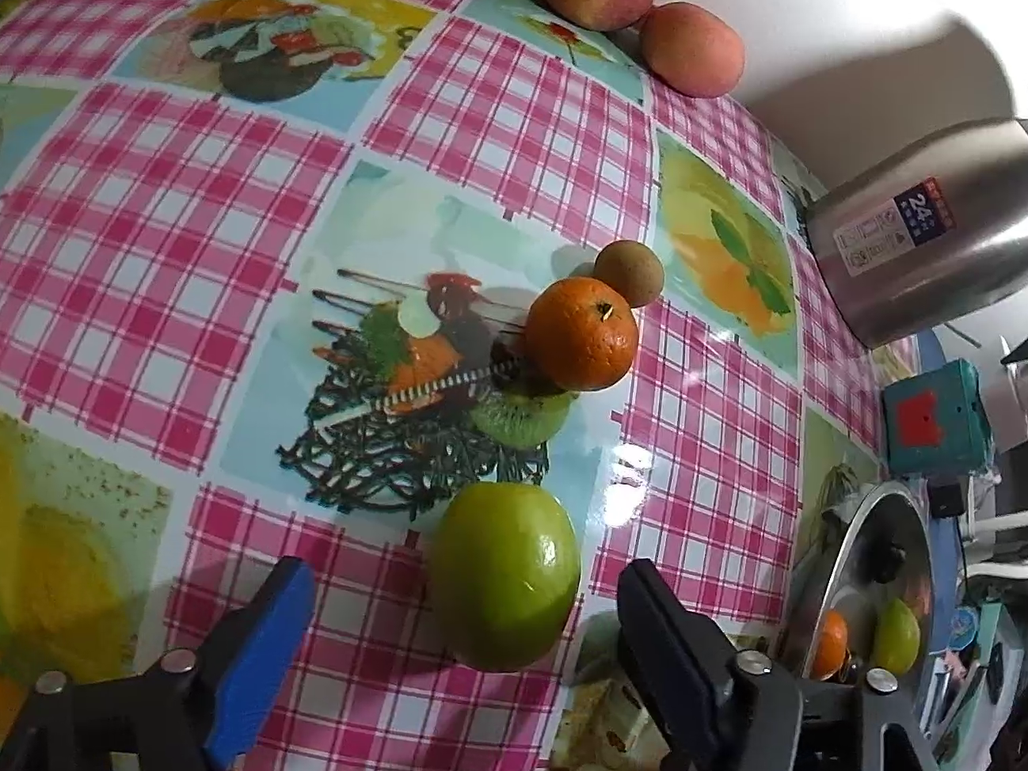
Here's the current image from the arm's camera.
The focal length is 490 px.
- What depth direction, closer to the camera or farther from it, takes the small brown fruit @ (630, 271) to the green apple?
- Closer.
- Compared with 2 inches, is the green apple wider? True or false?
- False.
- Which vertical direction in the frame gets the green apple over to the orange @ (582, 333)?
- Up.
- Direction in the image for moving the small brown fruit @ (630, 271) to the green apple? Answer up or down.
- Down.
